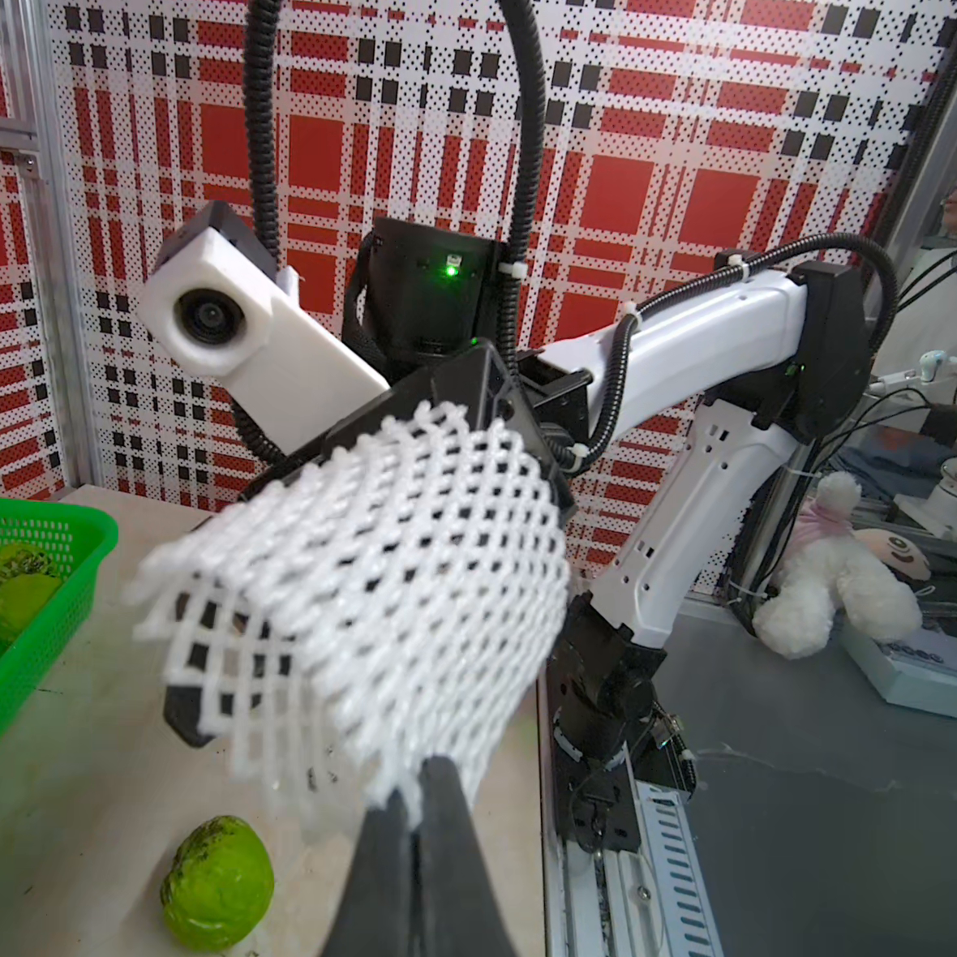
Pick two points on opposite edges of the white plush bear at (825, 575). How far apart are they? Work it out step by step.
Actual size ~ 16.0 cm
Endpoints: (757, 610), (872, 552)
Apparent size = sqrt((872 - 757)**2 + (610 - 552)**2) = 129 px
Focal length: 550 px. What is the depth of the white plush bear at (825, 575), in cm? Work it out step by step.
Distance from the camera = focal length * actual size / apparent size = 550 * 16.0 / 129 = 68.2 cm
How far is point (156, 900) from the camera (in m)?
0.386
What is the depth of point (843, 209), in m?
0.600
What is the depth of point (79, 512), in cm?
61.1
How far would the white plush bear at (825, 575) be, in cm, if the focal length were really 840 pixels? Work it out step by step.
Distance from the camera = focal length * actual size / apparent size = 840 * 16.0 / 129 = 104.2 cm
